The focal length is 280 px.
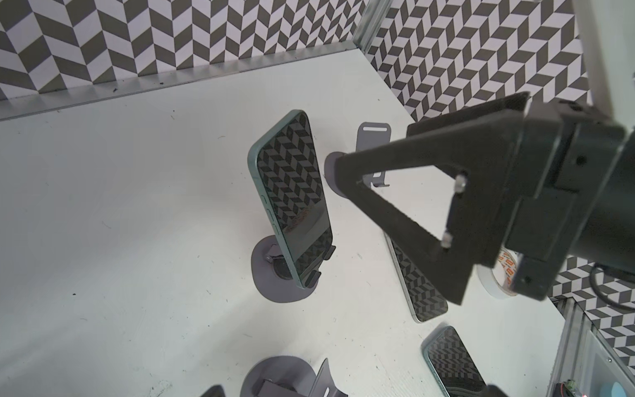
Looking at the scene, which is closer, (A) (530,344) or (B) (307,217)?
(B) (307,217)

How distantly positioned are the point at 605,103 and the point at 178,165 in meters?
0.380

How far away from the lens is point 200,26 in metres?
0.415

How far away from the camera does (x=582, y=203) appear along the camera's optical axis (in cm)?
8.3

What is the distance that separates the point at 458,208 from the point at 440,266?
24 mm

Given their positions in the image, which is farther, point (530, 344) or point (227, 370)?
point (530, 344)

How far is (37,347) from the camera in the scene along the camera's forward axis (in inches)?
9.46

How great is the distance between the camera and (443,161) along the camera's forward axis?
10.4 centimetres

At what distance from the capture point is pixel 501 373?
382 mm

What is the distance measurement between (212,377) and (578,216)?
0.306 metres

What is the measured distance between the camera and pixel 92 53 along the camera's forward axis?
0.359 metres

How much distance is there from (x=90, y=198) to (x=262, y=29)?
13.01 inches

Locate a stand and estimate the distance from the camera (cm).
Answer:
(273, 278), 33.3 cm

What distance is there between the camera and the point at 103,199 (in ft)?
1.036

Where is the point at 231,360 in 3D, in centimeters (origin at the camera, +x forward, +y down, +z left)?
(27.7, 15.6, 8.6)

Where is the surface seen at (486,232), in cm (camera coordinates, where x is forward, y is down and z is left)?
(9.5, 1.2, -6.2)

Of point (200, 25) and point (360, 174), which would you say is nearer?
point (360, 174)

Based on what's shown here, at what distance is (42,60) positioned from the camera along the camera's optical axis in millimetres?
336
